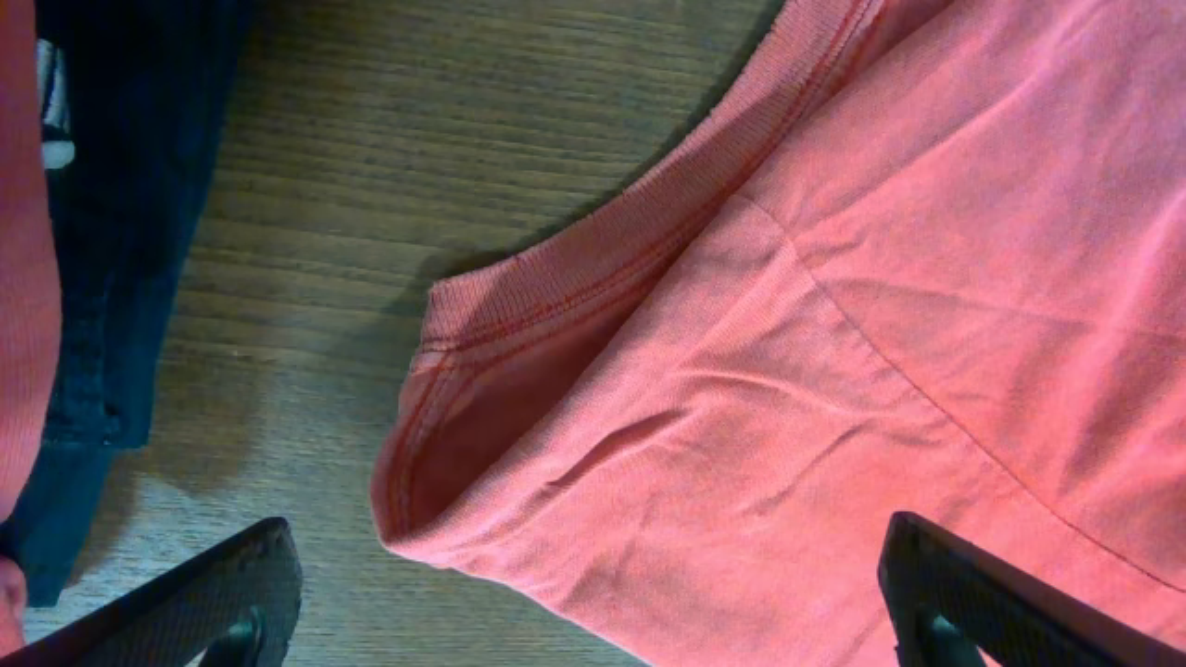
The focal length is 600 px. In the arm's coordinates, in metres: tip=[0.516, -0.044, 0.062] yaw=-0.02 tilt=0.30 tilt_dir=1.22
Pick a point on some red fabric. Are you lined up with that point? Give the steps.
Red fabric: pixel (30, 312)
Going straight down, the gripper lands at: (565, 425)
Error right in the image ≈ -0.094 m
Error up in the image ≈ 0.034 m
Image right, in the arm's axes = (cos(yaw), sin(yaw)) = (cos(-0.02), sin(-0.02)) = (1.000, -0.020)
Image up, in the arm's axes = (-sin(yaw), cos(yaw)) = (0.020, 1.000)
Move = error right · image right + error up · image up = -0.094 · (1.000, -0.020) + 0.034 · (0.020, 1.000) = (-0.093, 0.036) m
New position = tip + move = (0.516, -0.044) + (-0.093, 0.036) = (0.423, -0.008) m
Length of the move = √((-0.093)² + 0.036²) = 0.100 m
Lined up (within 0.02 m)? 0.100 ≥ 0.02, so no
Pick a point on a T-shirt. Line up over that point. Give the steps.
T-shirt: pixel (849, 332)
Going straight down, the gripper lands at: (565, 425)
Error right in the image ≈ 0.079 m
Error up in the image ≈ 0.023 m
Image right, in the arm's axes = (cos(yaw), sin(yaw)) = (cos(-0.02), sin(-0.02)) = (1.000, -0.020)
Image up, in the arm's axes = (-sin(yaw), cos(yaw)) = (0.020, 1.000)
Move = error right · image right + error up · image up = 0.079 · (1.000, -0.020) + 0.023 · (0.020, 1.000) = (0.079, 0.021) m
New position = tip + move = (0.516, -0.044) + (0.079, 0.021) = (0.595, -0.023) m
Length of the move = √(0.079² + 0.021²) = 0.082 m
Already lined up (within 0.02 m)? 0.082 ≥ 0.02, so no
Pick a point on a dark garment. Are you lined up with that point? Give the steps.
Dark garment: pixel (151, 49)
Going straight down, the gripper lands at: (565, 425)
Error right in the image ≈ -0.079 m
Error up in the image ≈ 0.081 m
Image right, in the arm's axes = (cos(yaw), sin(yaw)) = (cos(-0.02), sin(-0.02)) = (1.000, -0.020)
Image up, in the arm's axes = (-sin(yaw), cos(yaw)) = (0.020, 1.000)
Move = error right · image right + error up · image up = -0.079 · (1.000, -0.020) + 0.081 · (0.020, 1.000) = (-0.077, 0.083) m
New position = tip + move = (0.516, -0.044) + (-0.077, 0.083) = (0.439, 0.039) m
Length of the move = √((-0.077)² + 0.083²) = 0.113 m
Lined up (within 0.02 m)? 0.113 ≥ 0.02, so no
